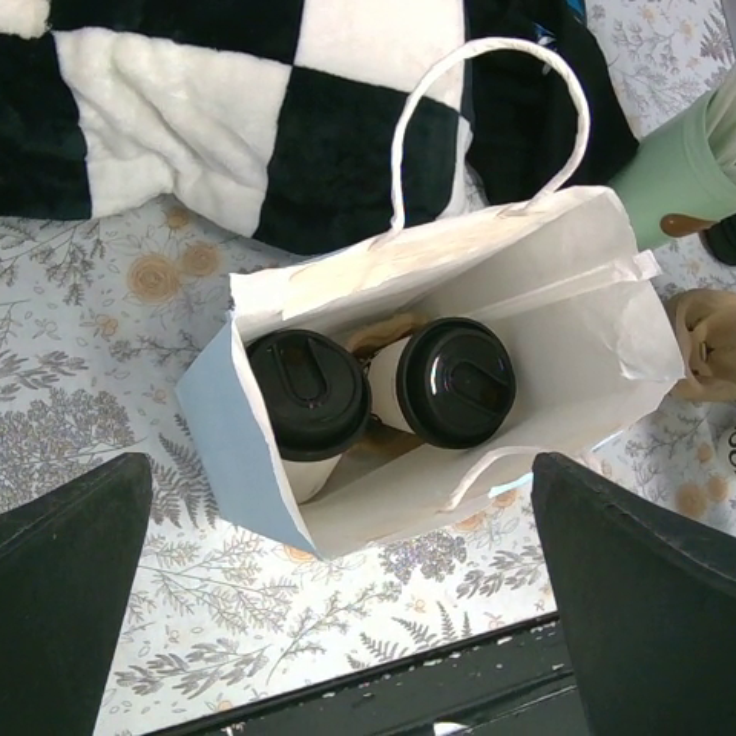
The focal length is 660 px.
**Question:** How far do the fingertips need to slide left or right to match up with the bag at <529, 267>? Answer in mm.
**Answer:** 112 mm to the right

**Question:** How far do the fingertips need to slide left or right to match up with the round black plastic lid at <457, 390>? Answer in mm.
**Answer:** 70 mm to the right

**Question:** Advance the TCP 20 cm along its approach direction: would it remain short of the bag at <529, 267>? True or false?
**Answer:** true

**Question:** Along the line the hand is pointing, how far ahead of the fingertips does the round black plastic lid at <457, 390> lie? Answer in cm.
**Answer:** 19.0 cm

